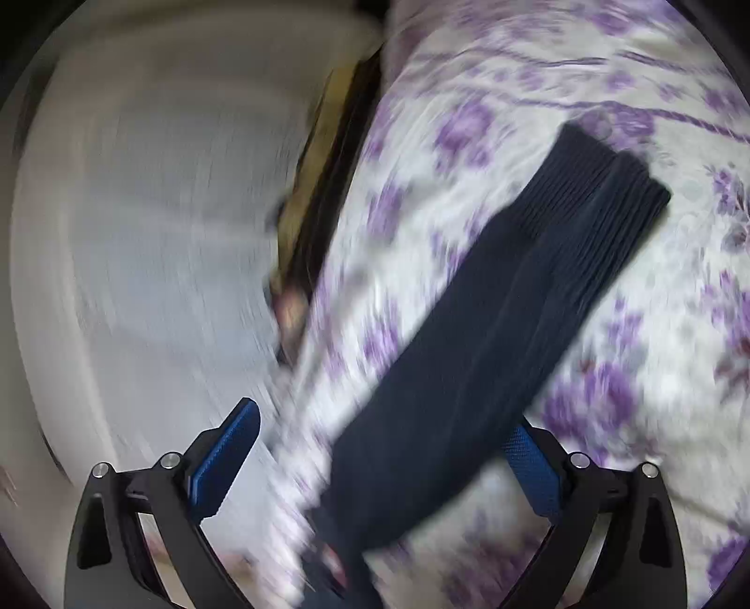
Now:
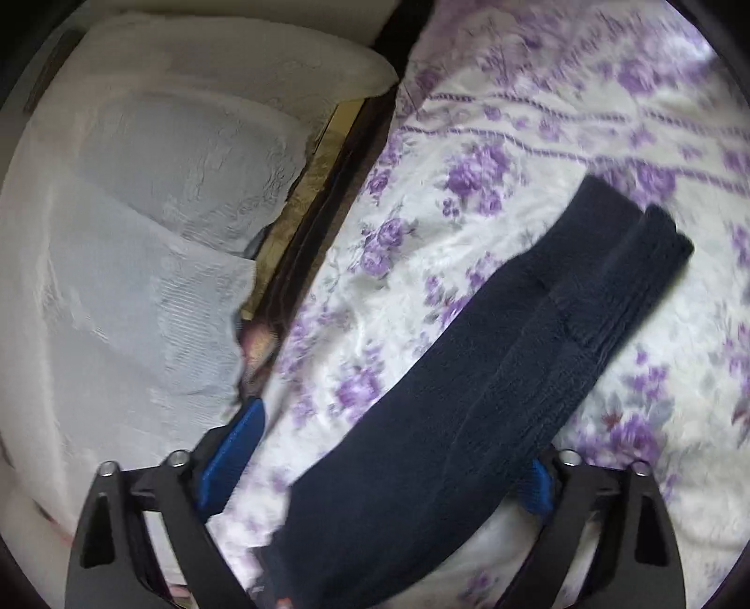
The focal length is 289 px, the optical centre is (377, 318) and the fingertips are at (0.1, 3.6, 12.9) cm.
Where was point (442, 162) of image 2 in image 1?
[430, 122]
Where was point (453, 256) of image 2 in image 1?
[450, 212]
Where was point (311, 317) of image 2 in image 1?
[332, 282]
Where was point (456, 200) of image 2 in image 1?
[447, 158]
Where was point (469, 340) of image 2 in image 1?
[469, 293]
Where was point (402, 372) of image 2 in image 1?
[417, 324]
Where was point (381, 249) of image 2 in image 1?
[385, 211]
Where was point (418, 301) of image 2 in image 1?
[426, 257]
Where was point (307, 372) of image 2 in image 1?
[335, 332]
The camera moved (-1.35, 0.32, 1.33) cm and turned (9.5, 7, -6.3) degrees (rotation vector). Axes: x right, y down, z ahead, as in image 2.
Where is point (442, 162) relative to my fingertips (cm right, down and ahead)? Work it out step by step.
Same point in image 1: (430, 122)
Lens distortion: too large to triangulate
Depth ~ 14.9 cm
Right of the camera ~ 3.8 cm
Down from the camera ~ -9.2 cm
Offset = (right, down, depth) - fingertips = (3.8, -9.2, 14.9) - (0.1, 3.6, 12.9) = (3.7, -12.8, 2.0) cm
Would the fingertips close on that exact spot? no
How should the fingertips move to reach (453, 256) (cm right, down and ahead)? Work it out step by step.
Same point in image 1: (450, 212)
Lens distortion: too large to triangulate
Depth ~ 14.5 cm
Right of the camera = (x - centre x) * depth / focal length = (453 - 377) * 14.5 / 289 = 3.8 cm
Down from the camera = (y - centre y) * depth / focal length = (256 - 318) * 14.5 / 289 = -3.1 cm
Offset = (right, down, depth) - fingertips = (3.8, -3.1, 14.5) - (0.1, 3.6, 12.9) = (3.7, -6.7, 1.6) cm
Would the fingertips close on that exact spot? no
